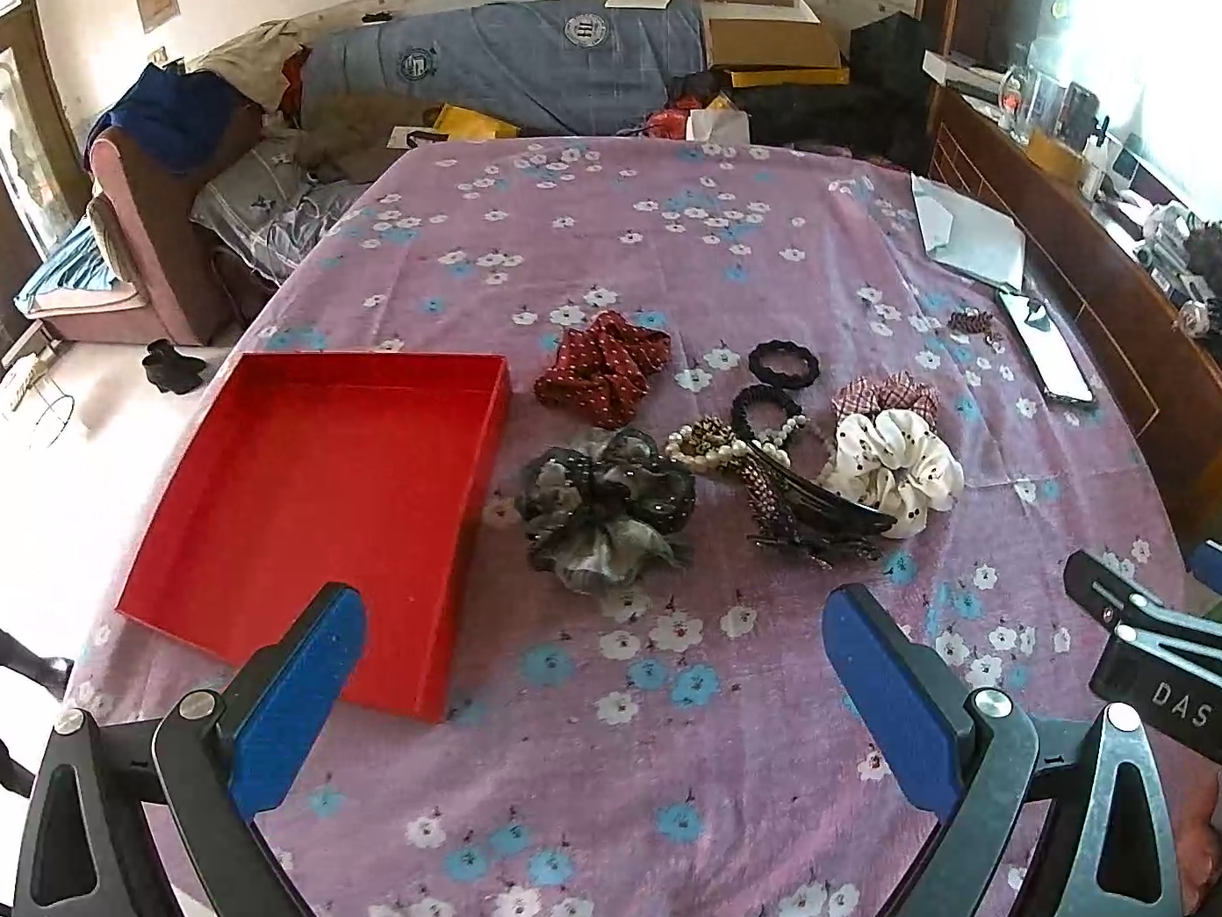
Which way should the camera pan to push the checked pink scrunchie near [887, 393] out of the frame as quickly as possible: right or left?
left

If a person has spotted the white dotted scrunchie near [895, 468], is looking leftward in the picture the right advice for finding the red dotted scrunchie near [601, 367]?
yes

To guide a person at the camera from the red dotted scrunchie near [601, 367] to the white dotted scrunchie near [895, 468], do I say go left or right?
right

